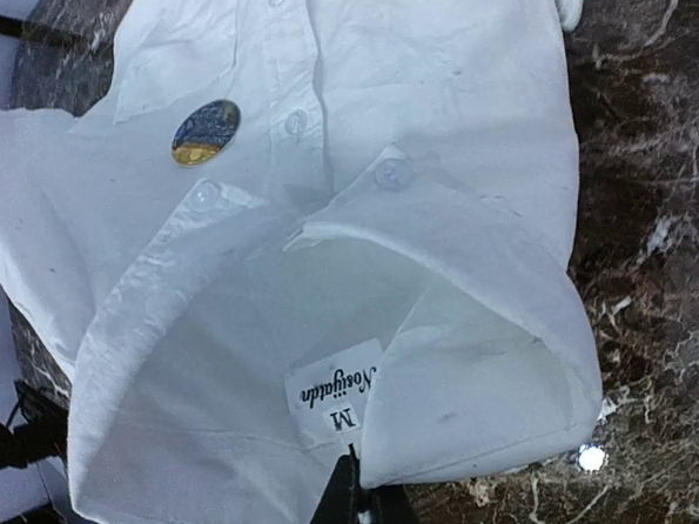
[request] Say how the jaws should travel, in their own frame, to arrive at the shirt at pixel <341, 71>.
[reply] Shift 14 mm to the left, 96 mm up and 167 mm forward.
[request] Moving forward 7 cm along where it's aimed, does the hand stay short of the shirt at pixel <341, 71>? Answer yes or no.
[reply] Yes.
